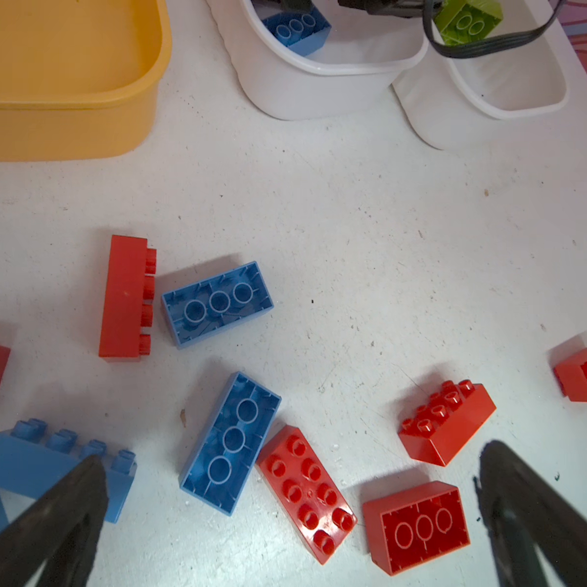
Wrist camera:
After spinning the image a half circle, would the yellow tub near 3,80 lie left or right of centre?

right

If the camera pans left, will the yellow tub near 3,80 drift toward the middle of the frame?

yes

